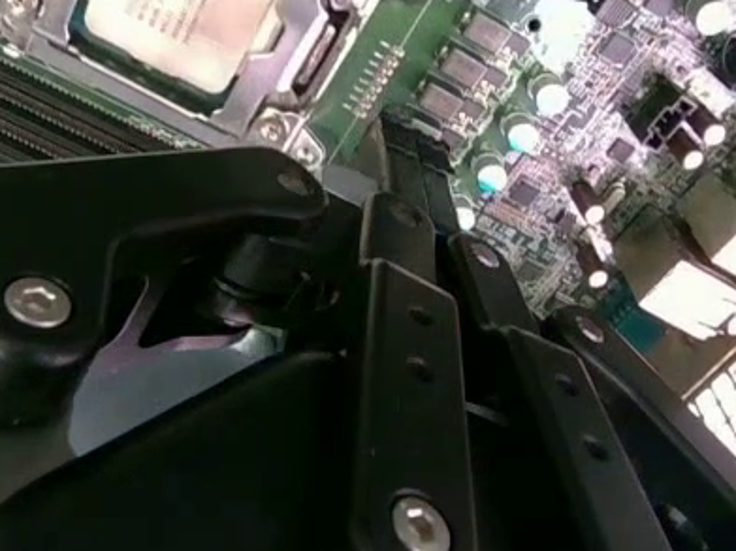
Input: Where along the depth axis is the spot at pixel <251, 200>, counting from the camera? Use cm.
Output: approx. 10.2cm
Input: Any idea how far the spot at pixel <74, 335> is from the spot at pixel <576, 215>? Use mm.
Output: approx. 170mm
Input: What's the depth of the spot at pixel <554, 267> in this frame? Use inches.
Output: approx. 8.9in
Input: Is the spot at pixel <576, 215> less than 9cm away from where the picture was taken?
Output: nope
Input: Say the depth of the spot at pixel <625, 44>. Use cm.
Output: approx. 18.4cm
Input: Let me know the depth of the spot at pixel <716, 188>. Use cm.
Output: approx. 19.8cm
